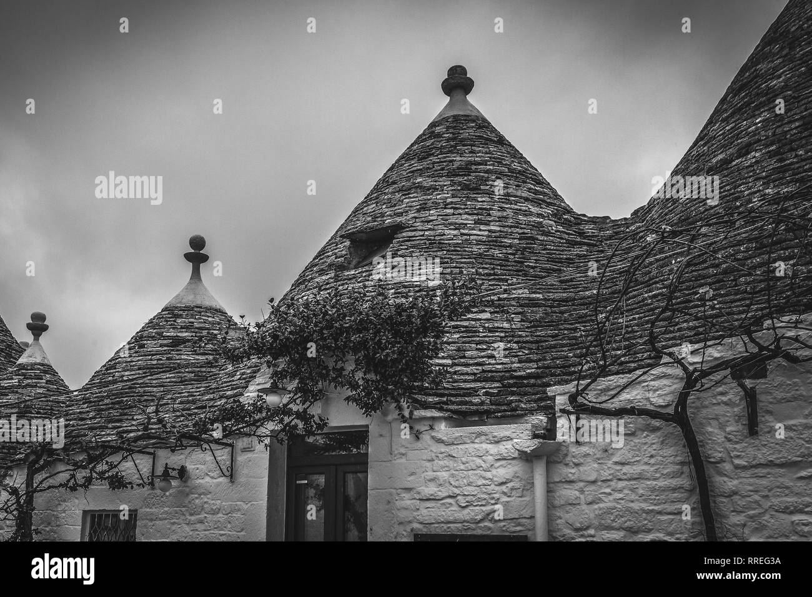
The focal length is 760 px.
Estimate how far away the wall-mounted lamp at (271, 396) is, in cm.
691.4
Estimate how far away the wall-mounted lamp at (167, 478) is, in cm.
765.6
